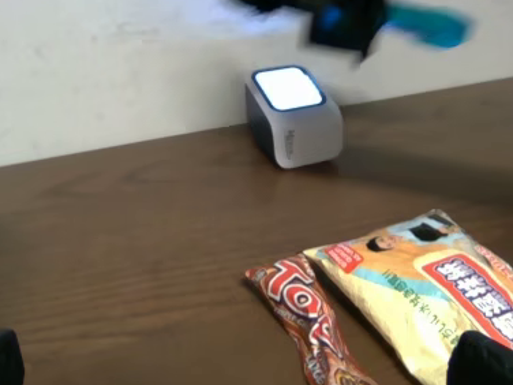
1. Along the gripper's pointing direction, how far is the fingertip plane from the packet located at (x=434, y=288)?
~158 millimetres.
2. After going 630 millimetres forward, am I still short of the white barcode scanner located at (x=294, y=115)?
No.
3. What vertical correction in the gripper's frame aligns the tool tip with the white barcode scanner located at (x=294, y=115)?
Down 62 millimetres.
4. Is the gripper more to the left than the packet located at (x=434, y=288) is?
Yes.
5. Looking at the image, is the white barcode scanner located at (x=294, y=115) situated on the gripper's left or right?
Right.
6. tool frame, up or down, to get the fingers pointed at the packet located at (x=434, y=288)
Down.
